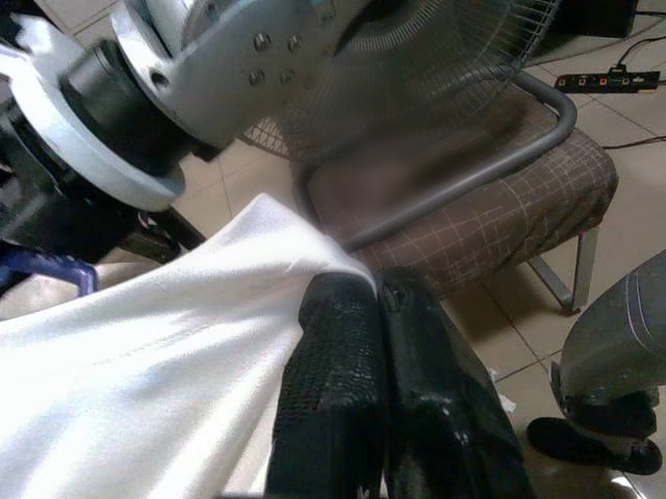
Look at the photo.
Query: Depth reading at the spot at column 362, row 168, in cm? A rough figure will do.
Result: Approximately 70 cm
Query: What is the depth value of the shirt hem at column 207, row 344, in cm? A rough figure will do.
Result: Approximately 11 cm
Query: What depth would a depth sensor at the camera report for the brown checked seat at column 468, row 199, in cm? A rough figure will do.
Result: Approximately 59 cm
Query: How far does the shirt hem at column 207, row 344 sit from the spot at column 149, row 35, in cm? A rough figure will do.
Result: Approximately 10 cm
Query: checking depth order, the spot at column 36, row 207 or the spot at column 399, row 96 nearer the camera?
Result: The spot at column 36, row 207
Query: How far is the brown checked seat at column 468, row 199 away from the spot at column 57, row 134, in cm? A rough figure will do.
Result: Approximately 54 cm
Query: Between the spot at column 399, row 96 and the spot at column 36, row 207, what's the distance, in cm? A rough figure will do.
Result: Approximately 48 cm
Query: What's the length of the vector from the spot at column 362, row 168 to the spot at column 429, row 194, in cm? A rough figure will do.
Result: Approximately 15 cm
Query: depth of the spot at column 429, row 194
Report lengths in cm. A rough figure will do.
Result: Approximately 60 cm
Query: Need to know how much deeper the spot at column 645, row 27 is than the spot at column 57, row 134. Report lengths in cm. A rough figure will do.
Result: Approximately 104 cm
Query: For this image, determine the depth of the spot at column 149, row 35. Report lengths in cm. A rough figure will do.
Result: Approximately 13 cm
